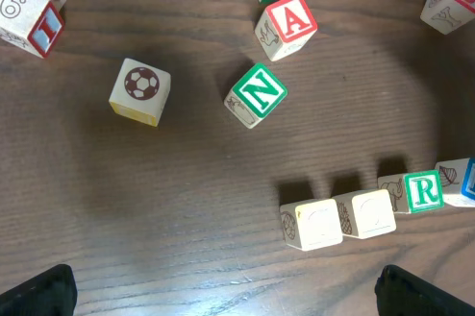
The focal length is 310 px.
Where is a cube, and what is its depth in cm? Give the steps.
Pixel: (140, 91)
Opposite edges: (115, 83), (165, 101)
Size in the image = sqrt((165 - 115)^2 + (101 - 83)^2) = 53 px
True size ≈ 3.2 cm
Distance from the camera = focal length * true size / size in the image = 310 * 3.2 / 53 = 18.7 cm
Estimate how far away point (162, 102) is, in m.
0.201
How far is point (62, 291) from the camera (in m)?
0.092
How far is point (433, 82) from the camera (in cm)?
26.8
